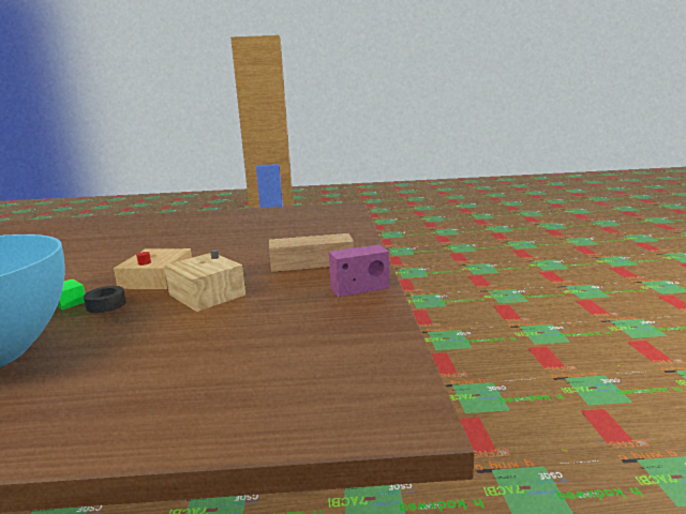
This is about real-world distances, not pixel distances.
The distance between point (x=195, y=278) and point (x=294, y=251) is 7.2 inches.
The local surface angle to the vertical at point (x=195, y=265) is 88°.
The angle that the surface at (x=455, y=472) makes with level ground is 90°.
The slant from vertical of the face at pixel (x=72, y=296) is 0°.
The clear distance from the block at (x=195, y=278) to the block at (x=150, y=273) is 1.0 inches.
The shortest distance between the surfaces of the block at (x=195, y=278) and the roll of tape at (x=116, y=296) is 2.3 inches.
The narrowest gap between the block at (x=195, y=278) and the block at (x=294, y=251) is 3.1 inches.
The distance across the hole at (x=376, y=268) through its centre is 0.9 inches.
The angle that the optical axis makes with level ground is 19°.
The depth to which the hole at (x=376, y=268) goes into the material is 0.6 inches.
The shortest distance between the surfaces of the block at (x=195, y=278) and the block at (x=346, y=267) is 4.8 inches.
